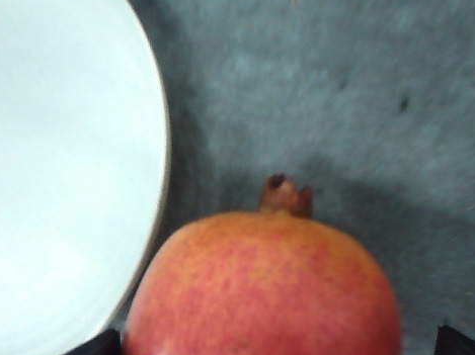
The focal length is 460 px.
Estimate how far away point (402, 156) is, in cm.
16.4
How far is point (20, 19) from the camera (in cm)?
20.0
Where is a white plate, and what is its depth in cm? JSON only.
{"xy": [60, 130], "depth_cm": 19.8}
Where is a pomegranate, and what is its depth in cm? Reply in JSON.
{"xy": [262, 335], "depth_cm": 9.6}
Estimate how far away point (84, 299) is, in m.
0.183
